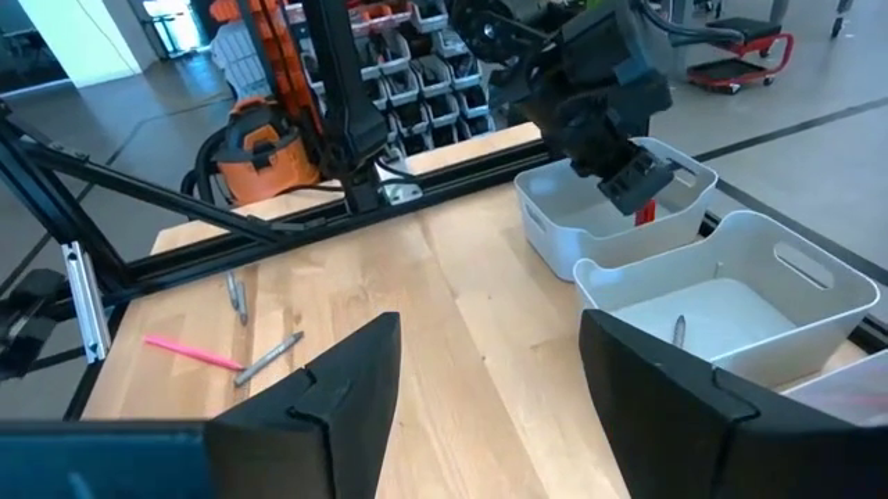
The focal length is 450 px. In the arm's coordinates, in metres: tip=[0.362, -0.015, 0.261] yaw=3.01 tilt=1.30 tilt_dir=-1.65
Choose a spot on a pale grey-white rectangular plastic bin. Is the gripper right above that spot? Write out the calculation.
Pale grey-white rectangular plastic bin: pixel (575, 236)
Going straight down, the gripper lands: below the picture
Offset right in the picture ≈ 0.082 m
Offset up in the picture ≈ 0.297 m
Picture right, in the arm's axes = (cos(yaw), sin(yaw)) = (cos(3.01), sin(3.01)) = (-0.991, 0.131)
Picture up, in the arm's axes = (-sin(yaw), cos(yaw)) = (-0.131, -0.991)
Move = offset right × picture right + offset up × picture up = 0.082 × (-0.991, 0.131) + 0.297 × (-0.131, -0.991) = (-0.120, -0.284) m
Goal = tip + move = (0.362, -0.015) + (-0.120, -0.284) = (0.242, -0.299) m
Length of the move = √((-0.120)² + (-0.284)²) = 0.308 m
Lined up (within 0.02 m)? 0.308 ≥ 0.02, so no
